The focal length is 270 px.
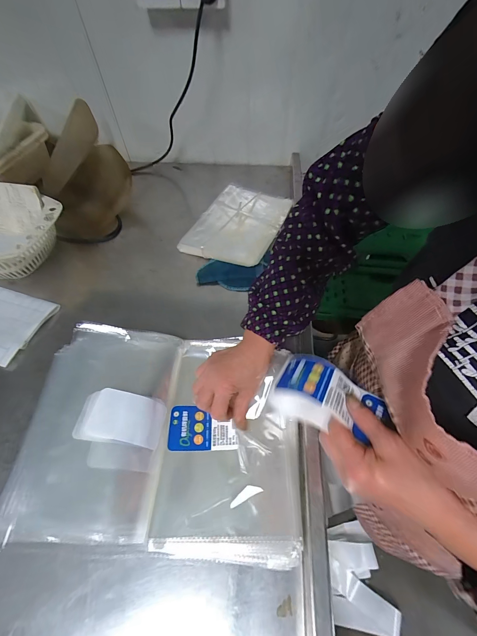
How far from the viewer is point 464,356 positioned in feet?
0.653

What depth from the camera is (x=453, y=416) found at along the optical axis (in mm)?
198

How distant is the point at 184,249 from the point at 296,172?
0.379 metres

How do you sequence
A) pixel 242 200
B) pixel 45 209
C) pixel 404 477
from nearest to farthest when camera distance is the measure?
pixel 404 477
pixel 45 209
pixel 242 200

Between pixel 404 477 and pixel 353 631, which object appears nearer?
pixel 404 477

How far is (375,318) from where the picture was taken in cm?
25.5

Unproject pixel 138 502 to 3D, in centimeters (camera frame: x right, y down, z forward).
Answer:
(-12.0, 22.1, 32.2)

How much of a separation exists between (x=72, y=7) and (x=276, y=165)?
56.1 cm

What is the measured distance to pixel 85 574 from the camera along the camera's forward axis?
1.041ft

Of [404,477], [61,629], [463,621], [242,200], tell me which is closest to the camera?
[404,477]

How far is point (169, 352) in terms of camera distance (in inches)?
17.22

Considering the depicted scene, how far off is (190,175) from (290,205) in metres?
0.319

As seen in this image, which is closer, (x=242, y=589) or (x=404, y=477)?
(x=404, y=477)

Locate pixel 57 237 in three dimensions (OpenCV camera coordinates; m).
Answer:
(-0.399, -0.177, 0.592)

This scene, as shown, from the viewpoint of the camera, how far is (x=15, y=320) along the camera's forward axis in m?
0.494

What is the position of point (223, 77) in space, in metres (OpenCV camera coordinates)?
(-0.036, -0.592, 0.658)

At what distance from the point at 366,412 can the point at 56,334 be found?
1.673 feet

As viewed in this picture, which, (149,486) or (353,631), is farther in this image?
(353,631)

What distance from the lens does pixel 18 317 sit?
49.7 cm

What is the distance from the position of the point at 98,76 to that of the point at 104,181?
403mm

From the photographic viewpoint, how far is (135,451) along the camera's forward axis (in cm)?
34.4

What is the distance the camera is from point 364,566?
84.7 centimetres

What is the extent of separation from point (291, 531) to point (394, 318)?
0.277m
